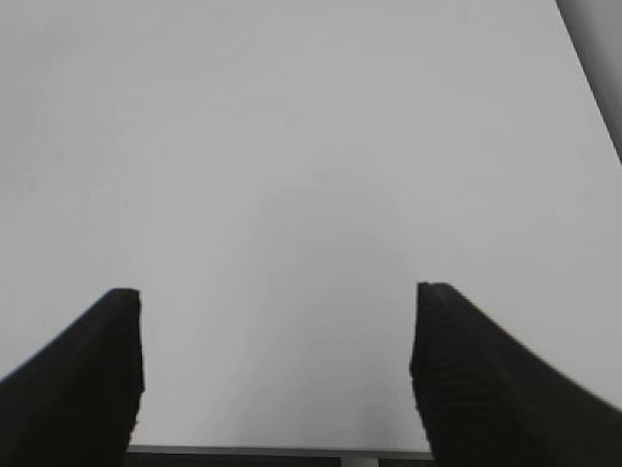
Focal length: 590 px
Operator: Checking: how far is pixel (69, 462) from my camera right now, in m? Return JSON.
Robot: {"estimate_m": 0.083}
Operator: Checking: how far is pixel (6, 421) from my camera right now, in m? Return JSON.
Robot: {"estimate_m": 0.074}
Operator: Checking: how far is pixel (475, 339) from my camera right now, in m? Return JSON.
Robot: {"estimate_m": 0.096}
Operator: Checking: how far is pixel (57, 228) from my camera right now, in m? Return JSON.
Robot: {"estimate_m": 0.392}
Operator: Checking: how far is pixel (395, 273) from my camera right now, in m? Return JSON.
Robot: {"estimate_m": 0.390}
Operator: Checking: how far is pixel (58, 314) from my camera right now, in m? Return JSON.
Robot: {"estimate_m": 0.360}
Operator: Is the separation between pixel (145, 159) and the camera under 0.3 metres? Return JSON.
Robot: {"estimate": false}
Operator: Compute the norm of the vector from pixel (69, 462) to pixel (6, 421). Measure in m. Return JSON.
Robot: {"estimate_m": 0.013}
